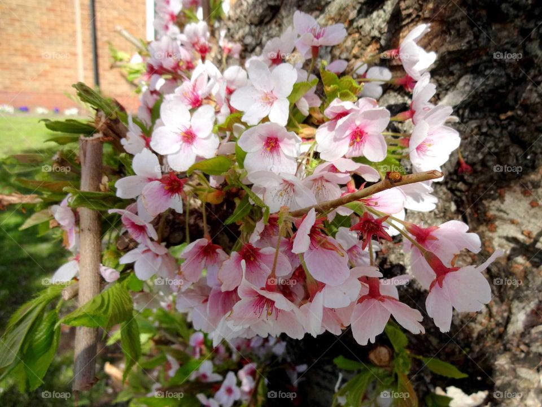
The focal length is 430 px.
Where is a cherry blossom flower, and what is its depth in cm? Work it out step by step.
Position in the image: (457, 290)
Endpoints: (428, 314), (502, 251)
Size in pixels = √((502 − 428)² + (314 − 251)²) = 97 px
Physical size ≈ 4.5 cm
Depth = focal length × physical size / size in pixels = 430 × 4.5 / 97 = 19.9 cm
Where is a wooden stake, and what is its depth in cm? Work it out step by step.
Position in the image: (88, 263)
Endpoints: (83, 389), (95, 136)
Size in pixels = √((95 − 83)² + (389 − 136)²) = 253 px
Physical size ≈ 15.0 cm
Depth = focal length × physical size / size in pixels = 430 × 15.0 / 253 = 25.5 cm
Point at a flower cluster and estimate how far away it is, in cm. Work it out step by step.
Position in the image: (290, 187)
Endpoints: (141, 99), (486, 299)
Size in pixels = √((486 − 141)² + (299 − 99)²) = 399 px
Physical size ≈ 20.9 cm
Depth = focal length × physical size / size in pixels = 430 × 20.9 / 399 = 22.5 cm
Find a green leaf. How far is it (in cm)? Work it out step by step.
Position in the image: (41, 349)
Endpoints: (30, 389), (53, 310)
Size in pixels = √((53 − 30)² + (389 − 310)²) = 82 px
Physical size ≈ 5.0 cm
Depth = focal length × physical size / size in pixels = 430 × 5.0 / 82 = 26.2 cm
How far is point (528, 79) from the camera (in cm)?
30.0
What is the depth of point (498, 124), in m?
0.304
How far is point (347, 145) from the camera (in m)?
0.217
